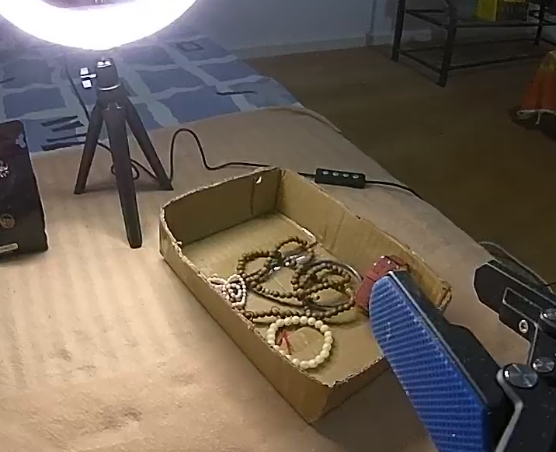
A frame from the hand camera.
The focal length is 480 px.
The z-distance from the camera to pixel (87, 382) is 37.5 centimetres.
When pixel (12, 159) and pixel (513, 61) are compared by camera distance, the farther is pixel (513, 61).
Between pixel (232, 262) and pixel (440, 159), the one that lies farther from the camera is pixel (440, 159).
From where the picture was taken, pixel (1, 91) is about 83.7 centimetres away.
